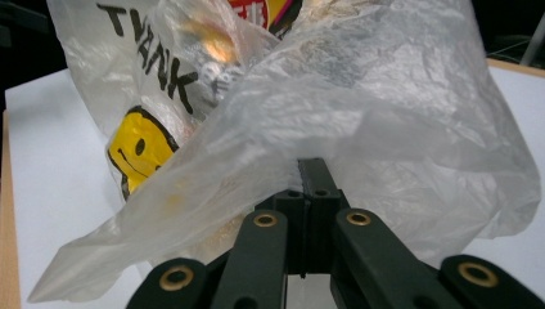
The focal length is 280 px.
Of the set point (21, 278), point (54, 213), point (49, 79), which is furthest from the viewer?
point (49, 79)

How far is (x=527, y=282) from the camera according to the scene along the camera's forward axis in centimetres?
17.3

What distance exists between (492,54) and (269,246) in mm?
2006

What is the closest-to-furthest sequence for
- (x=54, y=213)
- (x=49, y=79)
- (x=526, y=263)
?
1. (x=526, y=263)
2. (x=54, y=213)
3. (x=49, y=79)

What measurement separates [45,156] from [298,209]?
1.282 ft

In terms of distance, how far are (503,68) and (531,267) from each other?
25.8cm

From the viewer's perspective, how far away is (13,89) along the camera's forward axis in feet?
1.675

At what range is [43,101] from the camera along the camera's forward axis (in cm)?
45.8

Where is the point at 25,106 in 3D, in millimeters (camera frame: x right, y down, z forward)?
(-405, -79, 455)

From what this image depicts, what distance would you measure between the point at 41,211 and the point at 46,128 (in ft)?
0.576

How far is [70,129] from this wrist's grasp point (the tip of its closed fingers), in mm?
396

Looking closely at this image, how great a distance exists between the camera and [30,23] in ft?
1.280

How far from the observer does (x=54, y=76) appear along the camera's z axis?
0.526 m

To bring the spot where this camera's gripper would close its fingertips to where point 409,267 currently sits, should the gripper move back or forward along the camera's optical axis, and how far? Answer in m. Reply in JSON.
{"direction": "back", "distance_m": 0.059}

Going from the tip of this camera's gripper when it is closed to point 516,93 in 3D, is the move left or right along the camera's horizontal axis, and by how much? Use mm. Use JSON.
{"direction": "right", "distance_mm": 252}

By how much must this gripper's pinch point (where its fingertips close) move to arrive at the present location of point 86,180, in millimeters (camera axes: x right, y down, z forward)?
(-209, 22, 187)

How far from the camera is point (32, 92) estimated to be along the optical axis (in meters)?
0.492

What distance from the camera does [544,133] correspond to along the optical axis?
25.2 cm

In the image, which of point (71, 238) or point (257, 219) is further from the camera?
point (71, 238)

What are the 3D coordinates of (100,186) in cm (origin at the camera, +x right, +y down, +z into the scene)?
(-17.9, 3.3, 29.0)

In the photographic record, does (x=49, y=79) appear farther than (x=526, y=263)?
Yes

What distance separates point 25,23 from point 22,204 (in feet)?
0.889

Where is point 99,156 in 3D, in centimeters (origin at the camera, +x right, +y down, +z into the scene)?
(-20.3, 0.3, 32.7)

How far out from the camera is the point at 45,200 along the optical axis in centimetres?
28.7

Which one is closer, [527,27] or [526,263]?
[526,263]

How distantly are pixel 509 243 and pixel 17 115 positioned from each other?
62.7 cm

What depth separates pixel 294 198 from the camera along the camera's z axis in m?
0.081
